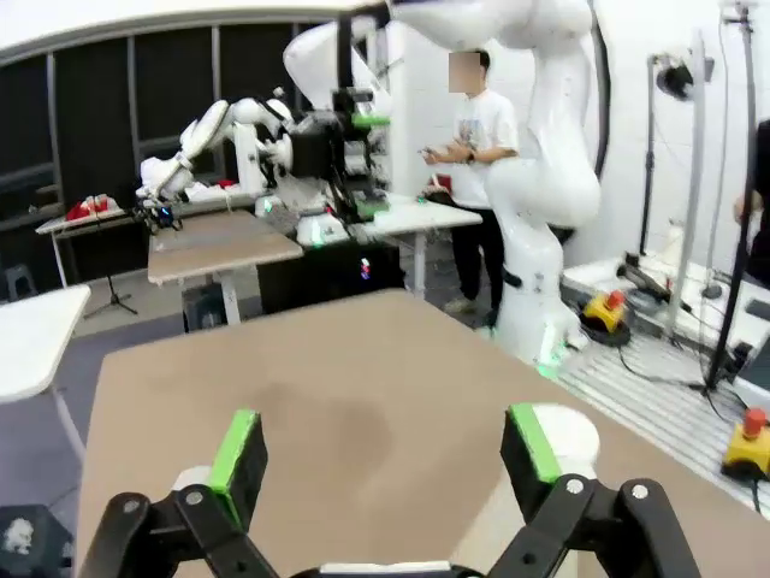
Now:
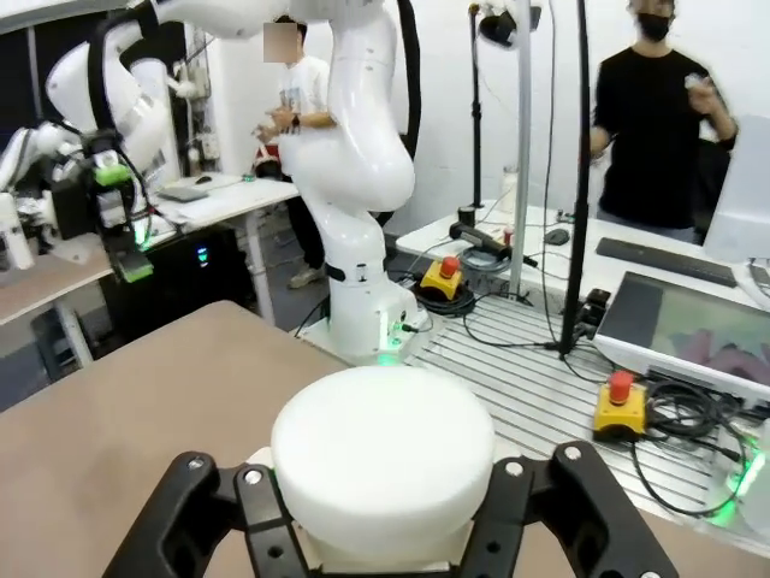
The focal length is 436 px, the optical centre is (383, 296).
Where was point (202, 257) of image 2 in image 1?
[365, 268]
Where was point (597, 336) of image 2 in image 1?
[737, 379]
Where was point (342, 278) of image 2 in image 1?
[518, 286]
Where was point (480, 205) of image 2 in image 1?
[644, 253]
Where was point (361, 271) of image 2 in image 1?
[537, 282]
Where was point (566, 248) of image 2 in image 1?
[719, 303]
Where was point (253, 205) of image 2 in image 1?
[427, 223]
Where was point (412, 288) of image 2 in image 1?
[576, 313]
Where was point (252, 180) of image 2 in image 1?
[425, 202]
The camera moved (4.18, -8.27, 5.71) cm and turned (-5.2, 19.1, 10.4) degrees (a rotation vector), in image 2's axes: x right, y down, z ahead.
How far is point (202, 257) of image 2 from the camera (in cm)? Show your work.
Match in image 1: (365, 268)
Lens distortion: too large to triangulate
Estimated depth ≈ 238.8 cm
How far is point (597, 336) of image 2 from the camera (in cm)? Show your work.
Match in image 1: (737, 379)
Lens distortion: too large to triangulate
Estimated depth ≈ 74.0 cm
